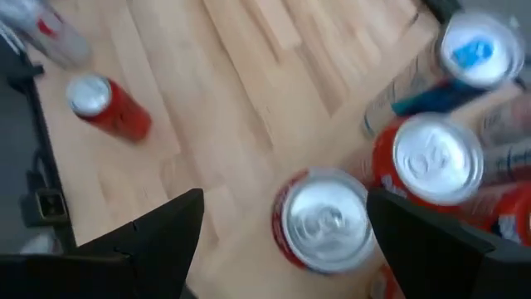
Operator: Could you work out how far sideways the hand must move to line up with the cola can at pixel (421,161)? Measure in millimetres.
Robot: right 85
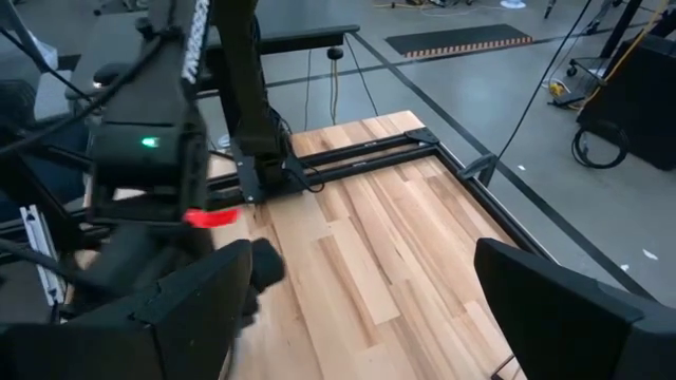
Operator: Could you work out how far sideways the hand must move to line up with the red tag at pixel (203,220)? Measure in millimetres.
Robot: left 112
